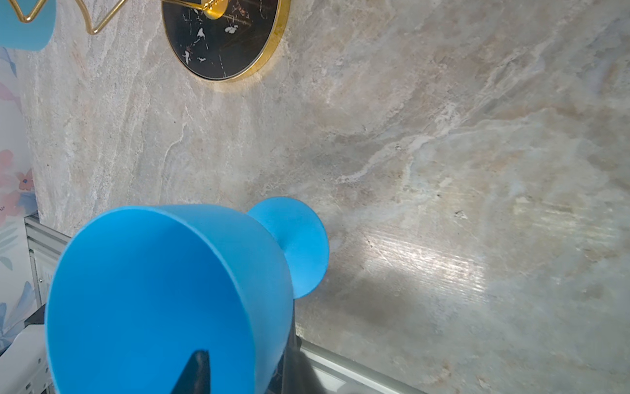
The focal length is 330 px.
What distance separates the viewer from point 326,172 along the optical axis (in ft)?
1.152

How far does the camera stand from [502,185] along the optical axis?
0.997 feet

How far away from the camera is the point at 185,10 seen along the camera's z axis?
33.5 centimetres

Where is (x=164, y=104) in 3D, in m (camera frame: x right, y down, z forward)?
(-0.200, -0.115, 0.402)

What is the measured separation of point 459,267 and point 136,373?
0.932 ft

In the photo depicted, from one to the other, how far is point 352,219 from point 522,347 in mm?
170

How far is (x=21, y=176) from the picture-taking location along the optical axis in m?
0.590

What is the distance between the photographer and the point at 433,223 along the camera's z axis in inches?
12.98

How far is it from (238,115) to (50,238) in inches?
20.68

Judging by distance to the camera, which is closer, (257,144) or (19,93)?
(257,144)

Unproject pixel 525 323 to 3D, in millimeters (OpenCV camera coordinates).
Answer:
(172, 99, 327)

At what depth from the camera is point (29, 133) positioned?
0.532 meters

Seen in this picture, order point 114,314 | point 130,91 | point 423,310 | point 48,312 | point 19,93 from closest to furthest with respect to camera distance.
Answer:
point 48,312, point 114,314, point 423,310, point 130,91, point 19,93

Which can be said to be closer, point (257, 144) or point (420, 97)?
point (420, 97)

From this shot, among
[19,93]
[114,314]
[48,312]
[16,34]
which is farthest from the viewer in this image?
[19,93]

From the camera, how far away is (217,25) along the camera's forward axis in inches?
12.92

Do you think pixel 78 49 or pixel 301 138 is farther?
pixel 78 49

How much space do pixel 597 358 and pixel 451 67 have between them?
243 millimetres

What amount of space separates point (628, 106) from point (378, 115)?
0.159 m

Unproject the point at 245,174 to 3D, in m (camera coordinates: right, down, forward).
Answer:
(-0.086, -0.025, 0.386)

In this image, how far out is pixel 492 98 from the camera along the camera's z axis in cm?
28.9

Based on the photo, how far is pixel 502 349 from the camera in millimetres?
338

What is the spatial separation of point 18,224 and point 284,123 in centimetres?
66.8
